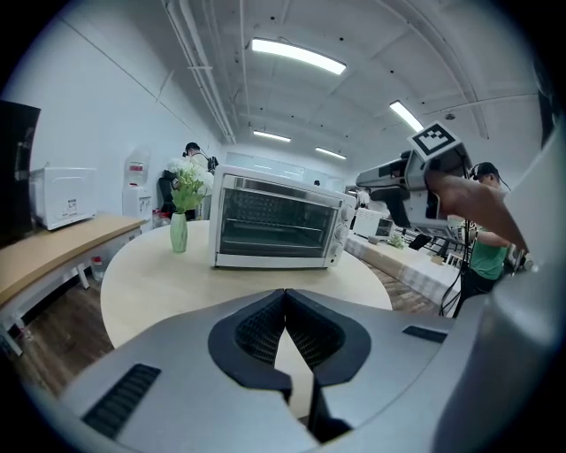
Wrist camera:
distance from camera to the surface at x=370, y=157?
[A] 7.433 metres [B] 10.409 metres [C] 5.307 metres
C

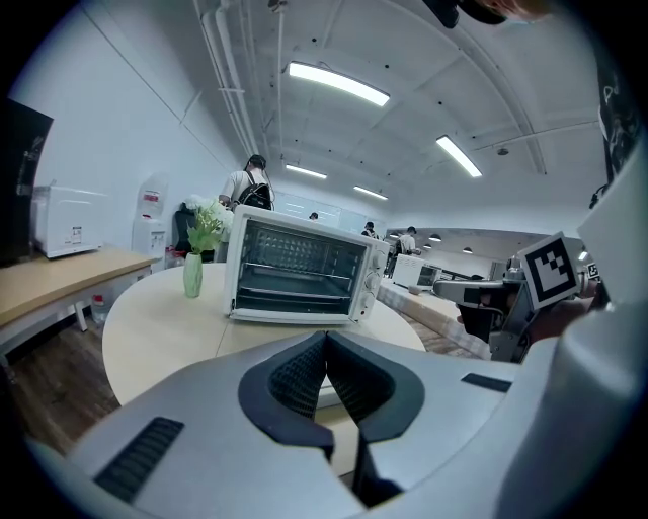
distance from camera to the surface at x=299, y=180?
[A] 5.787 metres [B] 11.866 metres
A

